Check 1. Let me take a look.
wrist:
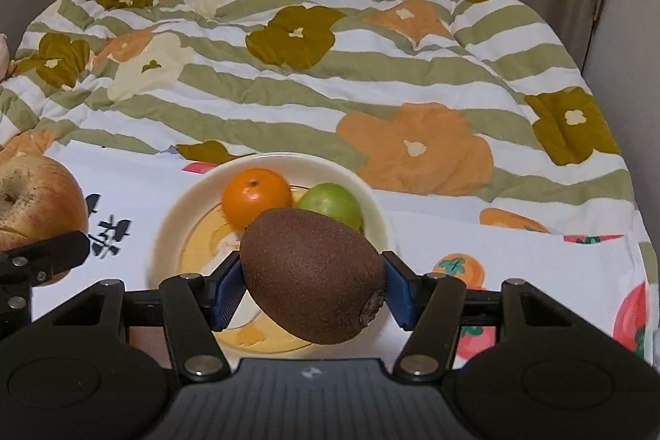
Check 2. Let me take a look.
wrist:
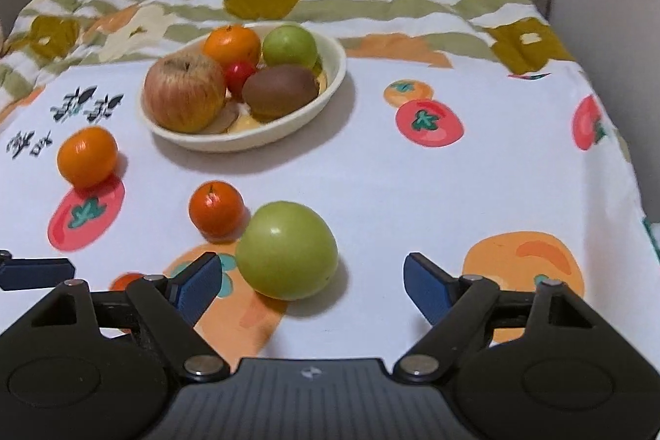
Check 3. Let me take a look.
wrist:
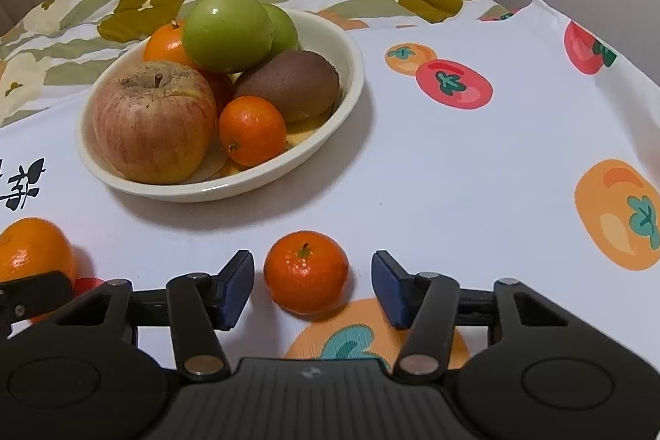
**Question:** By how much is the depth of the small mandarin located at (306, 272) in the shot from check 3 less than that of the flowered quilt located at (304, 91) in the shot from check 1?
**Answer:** 62.0 cm

